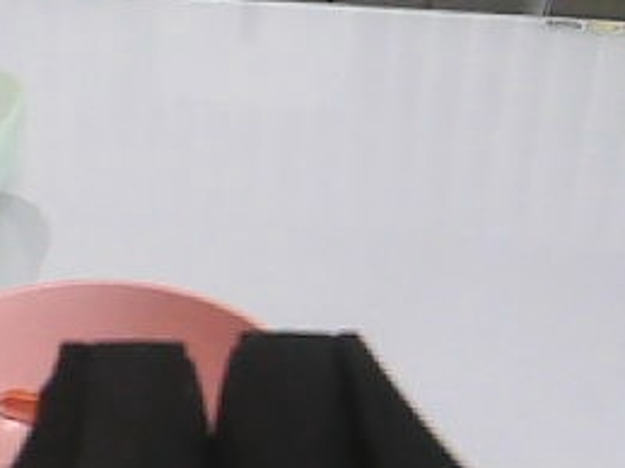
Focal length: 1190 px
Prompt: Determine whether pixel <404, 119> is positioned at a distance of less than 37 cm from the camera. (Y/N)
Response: N

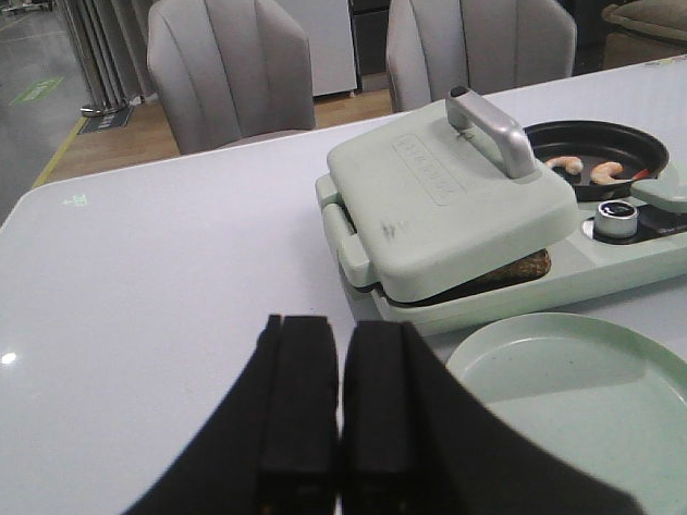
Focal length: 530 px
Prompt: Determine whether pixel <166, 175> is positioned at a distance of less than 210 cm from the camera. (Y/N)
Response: Y

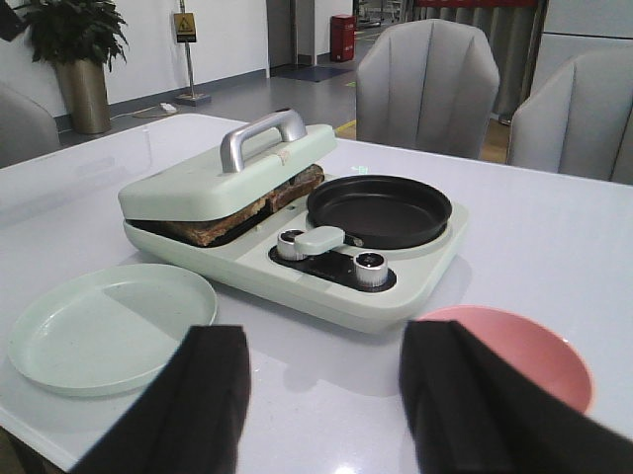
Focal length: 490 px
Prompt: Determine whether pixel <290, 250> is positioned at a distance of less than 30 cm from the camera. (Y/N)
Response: N

